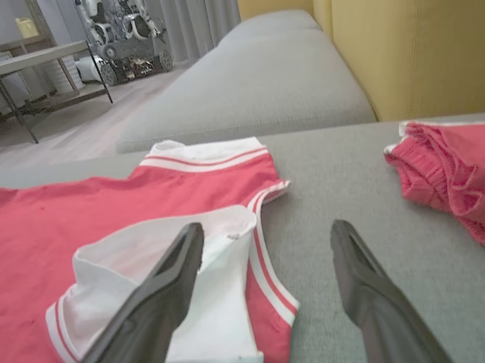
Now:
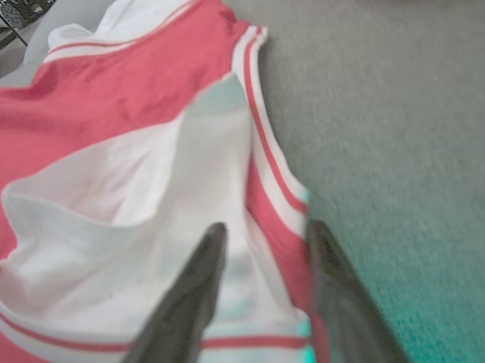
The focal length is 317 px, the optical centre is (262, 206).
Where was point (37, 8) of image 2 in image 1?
[131, 74]
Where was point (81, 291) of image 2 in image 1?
out of view
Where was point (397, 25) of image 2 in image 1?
out of view
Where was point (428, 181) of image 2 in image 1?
out of view
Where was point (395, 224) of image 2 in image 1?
out of view
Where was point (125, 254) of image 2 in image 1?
out of view
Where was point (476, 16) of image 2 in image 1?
out of view
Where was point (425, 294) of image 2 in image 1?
out of view
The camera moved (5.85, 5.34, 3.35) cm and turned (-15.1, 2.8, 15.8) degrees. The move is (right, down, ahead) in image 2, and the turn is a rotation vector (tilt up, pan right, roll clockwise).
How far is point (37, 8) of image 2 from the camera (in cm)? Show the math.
Match in image 1: (131, 74)
Lens distortion: too large to triangulate
Depth ~ 258.8 cm
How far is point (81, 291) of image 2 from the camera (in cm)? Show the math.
Match in image 1: out of view, so can't triangulate
Depth ~ 13.4 cm
